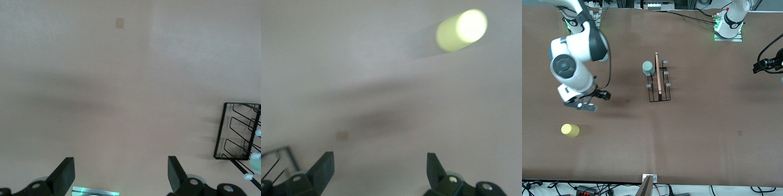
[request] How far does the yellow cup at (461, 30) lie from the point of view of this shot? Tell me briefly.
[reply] 28.9 cm or so.
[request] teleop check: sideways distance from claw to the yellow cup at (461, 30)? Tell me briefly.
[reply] 14.0 cm to the right or so.
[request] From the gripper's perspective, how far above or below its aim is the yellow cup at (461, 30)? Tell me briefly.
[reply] Roughly 16.9 cm up.
